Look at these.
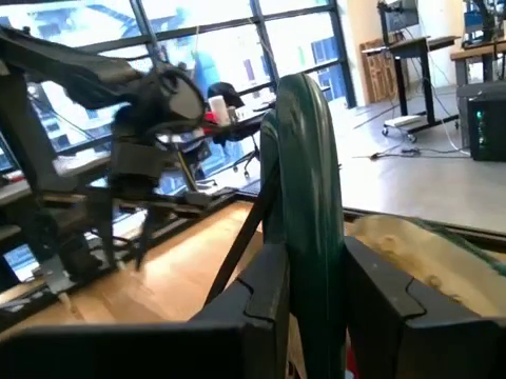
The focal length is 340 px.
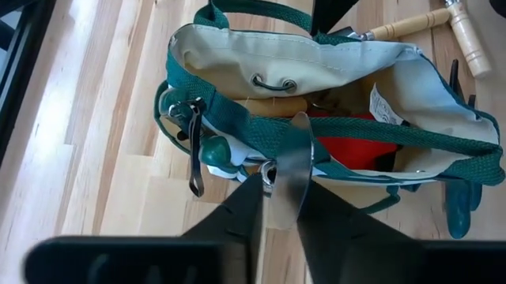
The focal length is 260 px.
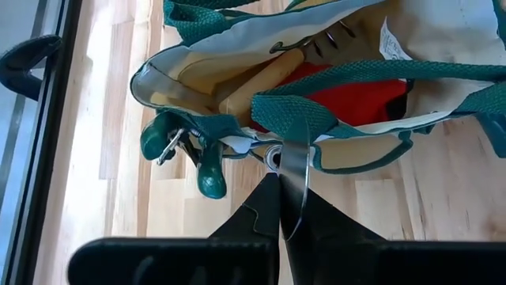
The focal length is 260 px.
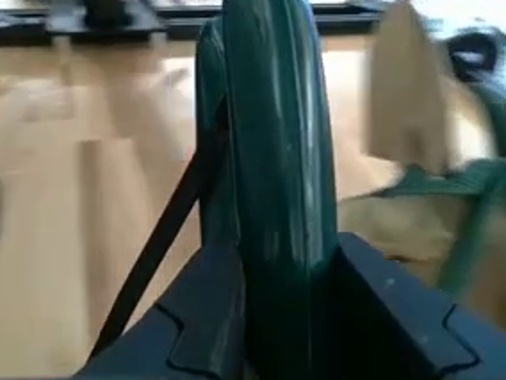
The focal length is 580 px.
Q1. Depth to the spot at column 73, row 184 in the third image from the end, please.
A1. 29 cm

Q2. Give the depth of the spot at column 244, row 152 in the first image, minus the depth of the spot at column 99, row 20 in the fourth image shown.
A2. 350 cm

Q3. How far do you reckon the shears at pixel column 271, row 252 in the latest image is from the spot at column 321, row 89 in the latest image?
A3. 3 cm

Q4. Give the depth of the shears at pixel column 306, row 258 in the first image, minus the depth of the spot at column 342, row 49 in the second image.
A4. -7 cm

